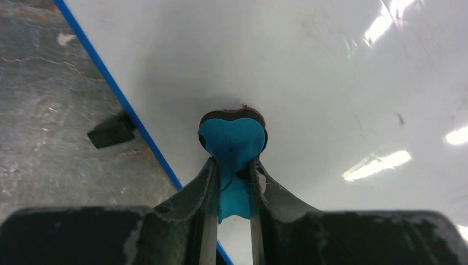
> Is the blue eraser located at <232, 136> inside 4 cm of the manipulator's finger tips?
Yep.
